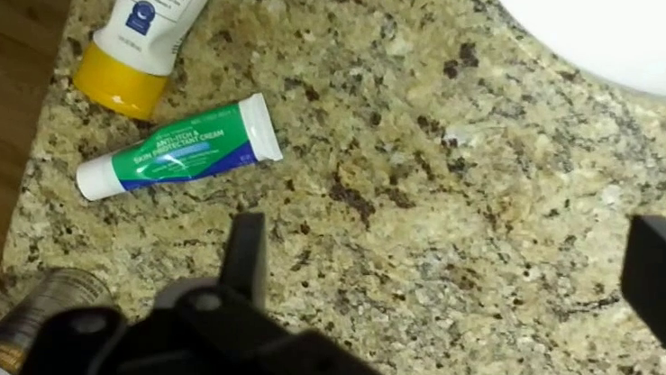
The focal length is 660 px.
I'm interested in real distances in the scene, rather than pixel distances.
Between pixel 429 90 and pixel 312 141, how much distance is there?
0.070 m

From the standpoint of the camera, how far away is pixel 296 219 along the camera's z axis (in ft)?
1.264

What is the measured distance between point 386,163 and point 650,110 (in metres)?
0.135

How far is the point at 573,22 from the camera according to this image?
1.063 feet

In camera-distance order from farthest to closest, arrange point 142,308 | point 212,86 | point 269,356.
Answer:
point 142,308, point 212,86, point 269,356

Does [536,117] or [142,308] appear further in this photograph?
[142,308]

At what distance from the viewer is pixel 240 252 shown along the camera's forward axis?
0.135 meters

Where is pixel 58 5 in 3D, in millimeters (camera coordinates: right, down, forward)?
(-523, -346, 1241)

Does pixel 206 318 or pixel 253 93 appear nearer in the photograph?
pixel 206 318

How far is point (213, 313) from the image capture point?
113mm

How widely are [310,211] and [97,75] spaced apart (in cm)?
13.7

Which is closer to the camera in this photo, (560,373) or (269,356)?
(269,356)

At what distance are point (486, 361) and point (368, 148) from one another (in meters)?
0.150

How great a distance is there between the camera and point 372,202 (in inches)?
14.68

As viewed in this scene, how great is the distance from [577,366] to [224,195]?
0.227 metres

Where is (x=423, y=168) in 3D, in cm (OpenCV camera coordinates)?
(4.9, -1.1, 36.0)

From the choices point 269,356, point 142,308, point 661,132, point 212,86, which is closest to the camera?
point 269,356

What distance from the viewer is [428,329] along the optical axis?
398mm

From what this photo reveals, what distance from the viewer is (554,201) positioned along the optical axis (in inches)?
13.92

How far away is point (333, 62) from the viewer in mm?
345

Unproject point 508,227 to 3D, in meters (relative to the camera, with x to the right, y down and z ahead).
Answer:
(0.096, 0.022, 0.364)

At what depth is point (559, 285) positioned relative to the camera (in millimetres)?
372

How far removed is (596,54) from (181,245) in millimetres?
257
